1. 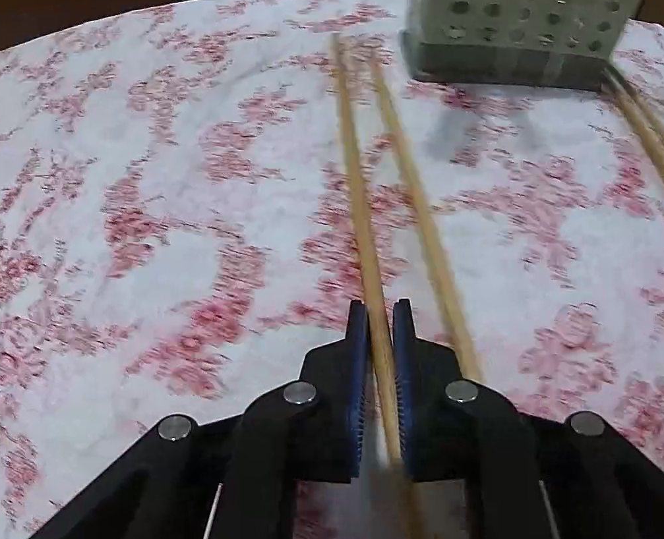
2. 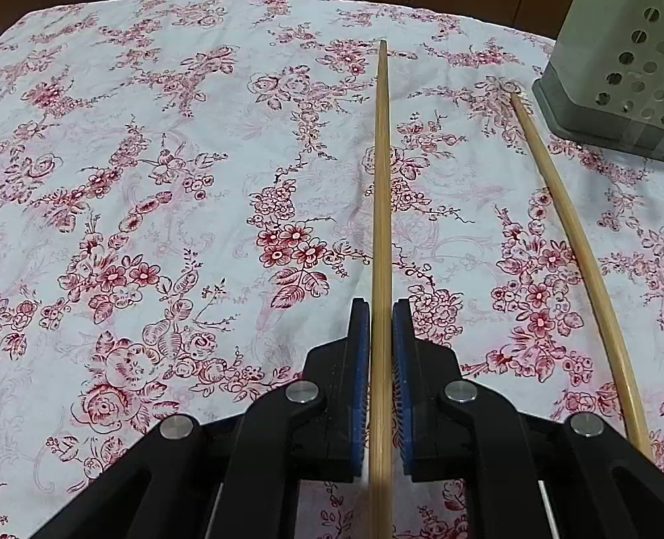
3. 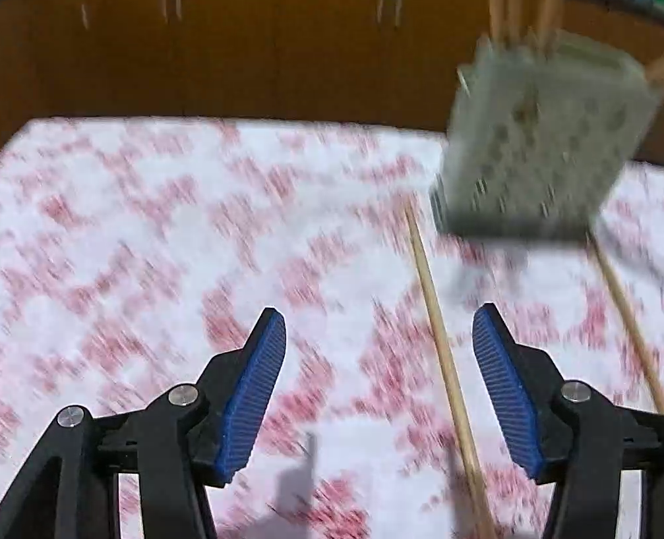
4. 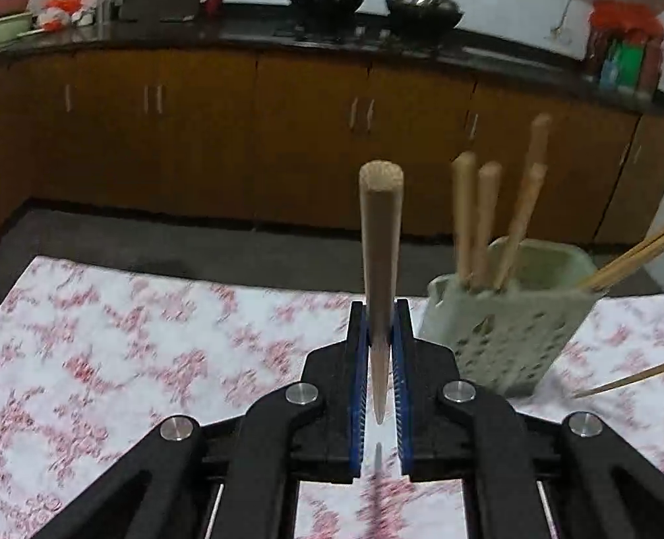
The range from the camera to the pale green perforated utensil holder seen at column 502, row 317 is 281mm.
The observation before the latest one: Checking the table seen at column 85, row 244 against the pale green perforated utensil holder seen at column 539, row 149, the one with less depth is the pale green perforated utensil holder.
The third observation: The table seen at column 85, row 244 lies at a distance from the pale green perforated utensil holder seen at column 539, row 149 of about 324mm.
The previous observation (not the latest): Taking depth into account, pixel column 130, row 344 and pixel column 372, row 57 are 1340mm apart.
